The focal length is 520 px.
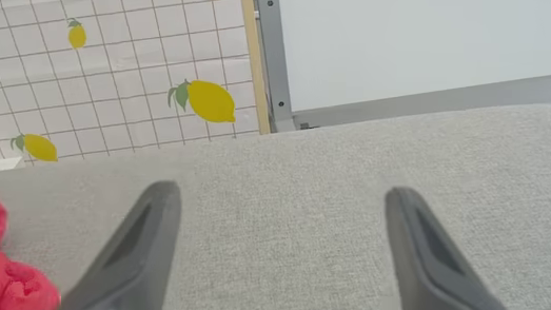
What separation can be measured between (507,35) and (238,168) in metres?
0.92

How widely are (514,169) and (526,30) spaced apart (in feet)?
2.90

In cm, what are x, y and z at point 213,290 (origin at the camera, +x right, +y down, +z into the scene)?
(-3.3, 7.3, 28.1)

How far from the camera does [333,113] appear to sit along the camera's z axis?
1.18 m

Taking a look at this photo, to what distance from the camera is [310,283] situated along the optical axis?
278mm

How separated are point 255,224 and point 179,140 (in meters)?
0.67

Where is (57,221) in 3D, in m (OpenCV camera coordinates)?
(-0.150, 0.046, 0.358)

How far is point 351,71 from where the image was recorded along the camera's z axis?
1133 millimetres

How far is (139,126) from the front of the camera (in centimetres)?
96.0

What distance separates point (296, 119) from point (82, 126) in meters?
0.46

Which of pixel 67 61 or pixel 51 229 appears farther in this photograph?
pixel 67 61

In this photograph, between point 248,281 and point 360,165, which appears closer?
point 248,281

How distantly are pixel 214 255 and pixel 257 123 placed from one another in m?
0.67

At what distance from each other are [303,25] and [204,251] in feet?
2.75

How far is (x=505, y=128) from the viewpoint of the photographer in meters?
0.43

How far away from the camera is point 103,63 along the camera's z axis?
0.90 m

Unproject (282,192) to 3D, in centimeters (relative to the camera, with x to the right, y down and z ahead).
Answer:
(0.6, 2.6, 36.4)

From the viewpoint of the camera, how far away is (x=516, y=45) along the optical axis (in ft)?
3.72

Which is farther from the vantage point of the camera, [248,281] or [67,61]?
[67,61]

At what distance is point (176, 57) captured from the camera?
905mm

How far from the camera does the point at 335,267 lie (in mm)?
287

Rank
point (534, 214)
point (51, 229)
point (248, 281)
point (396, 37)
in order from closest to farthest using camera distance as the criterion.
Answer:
point (248, 281), point (534, 214), point (51, 229), point (396, 37)

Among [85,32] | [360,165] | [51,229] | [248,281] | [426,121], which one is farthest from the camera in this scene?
[85,32]
